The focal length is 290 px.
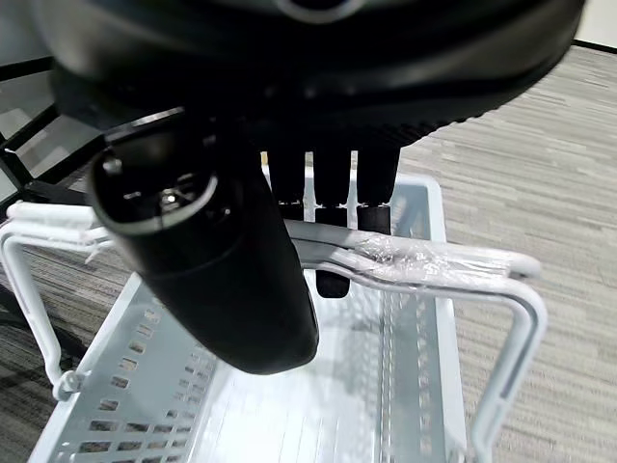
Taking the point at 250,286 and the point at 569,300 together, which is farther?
the point at 569,300

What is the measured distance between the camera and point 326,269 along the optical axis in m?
0.095

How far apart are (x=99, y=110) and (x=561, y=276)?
3.589 ft

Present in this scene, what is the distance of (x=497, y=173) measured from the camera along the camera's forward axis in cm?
117.1

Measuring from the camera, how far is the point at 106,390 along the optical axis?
0.225 m

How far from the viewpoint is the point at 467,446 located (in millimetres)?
175

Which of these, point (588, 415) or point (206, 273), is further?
point (588, 415)

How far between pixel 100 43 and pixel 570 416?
0.874 m

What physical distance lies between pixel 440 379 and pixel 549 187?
1264 mm

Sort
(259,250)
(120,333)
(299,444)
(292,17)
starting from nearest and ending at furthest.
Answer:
(292,17)
(259,250)
(120,333)
(299,444)

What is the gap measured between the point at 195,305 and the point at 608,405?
2.980 feet

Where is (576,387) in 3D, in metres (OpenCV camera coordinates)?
(0.579, 0.320, 0.619)

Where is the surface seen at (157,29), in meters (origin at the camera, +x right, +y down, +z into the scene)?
(-0.022, -0.030, 0.042)

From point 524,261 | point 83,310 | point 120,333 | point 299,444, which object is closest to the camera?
point 524,261

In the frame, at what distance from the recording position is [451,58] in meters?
0.047

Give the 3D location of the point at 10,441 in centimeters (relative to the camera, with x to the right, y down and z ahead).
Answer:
(-54.8, 37.2, 51.4)

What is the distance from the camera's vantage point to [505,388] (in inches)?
4.75

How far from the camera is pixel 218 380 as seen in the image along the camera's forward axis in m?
0.375

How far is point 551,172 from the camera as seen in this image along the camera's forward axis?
1188 millimetres

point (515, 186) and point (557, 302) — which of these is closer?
point (557, 302)

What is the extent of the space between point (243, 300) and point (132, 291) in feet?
0.798

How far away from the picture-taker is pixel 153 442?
0.887 ft

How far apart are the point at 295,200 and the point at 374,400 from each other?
343 mm
